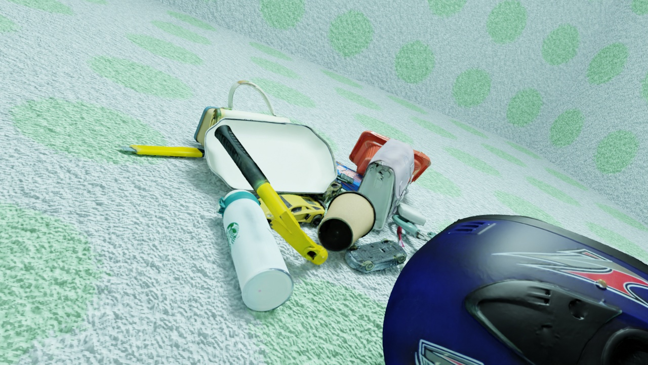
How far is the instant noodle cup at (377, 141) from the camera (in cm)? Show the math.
Edges: (353, 146), (419, 176)
True size across the view: about 18.2 cm
Apparent size = sqrt((419 - 353)^2 + (176 - 146)^2) = 72 px
Focal length: about 460 px
Distance from the camera = focal length * true size / apparent size = 460 * 18.2 / 72 = 116.3 cm
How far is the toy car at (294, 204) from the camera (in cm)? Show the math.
Edges: (260, 206), (325, 212)
True size across the view: about 11.8 cm
Apparent size = sqrt((325 - 260)^2 + (212 - 206)^2) = 65 px
Distance from the camera = focal length * true size / apparent size = 460 * 11.8 / 65 = 83.5 cm
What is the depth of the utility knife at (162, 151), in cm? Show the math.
Edges: (122, 149), (203, 152)
True size across the view: about 15.5 cm
Apparent size = sqrt((203 - 122)^2 + (152 - 149)^2) = 81 px
Distance from the camera = focal length * true size / apparent size = 460 * 15.5 / 81 = 88.0 cm
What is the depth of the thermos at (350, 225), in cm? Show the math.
Edges: (345, 191), (345, 250)
True size across the view: about 10.2 cm
Apparent size = 250 - 191 = 59 px
Distance from the camera = focal length * true size / apparent size = 460 * 10.2 / 59 = 79.5 cm
